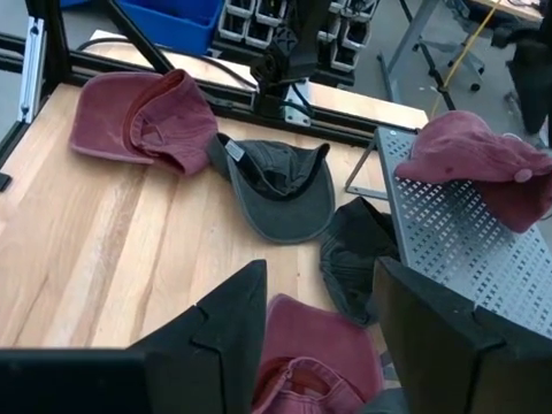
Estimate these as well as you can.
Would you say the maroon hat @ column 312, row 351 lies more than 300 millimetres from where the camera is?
Yep
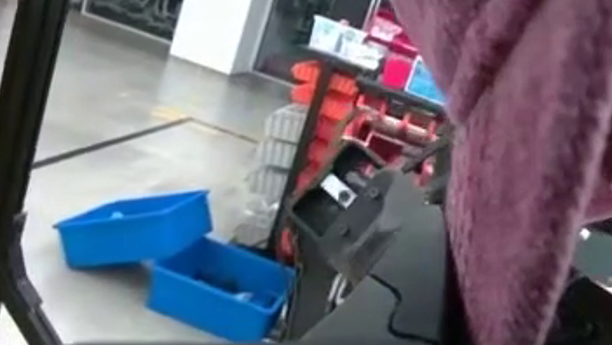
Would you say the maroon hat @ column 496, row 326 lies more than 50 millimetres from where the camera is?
Yep
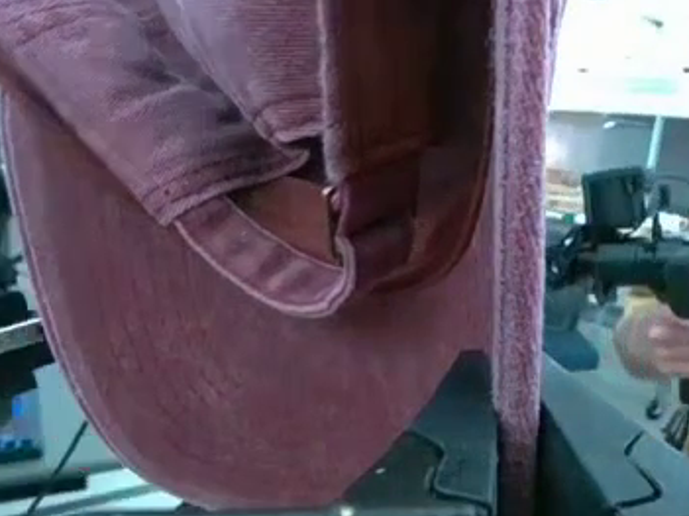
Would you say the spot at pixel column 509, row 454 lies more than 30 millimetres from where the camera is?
Yep
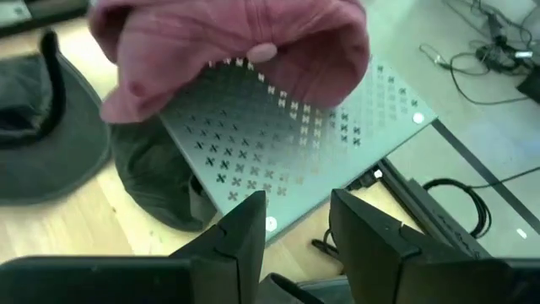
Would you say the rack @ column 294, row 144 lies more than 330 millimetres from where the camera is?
Nope
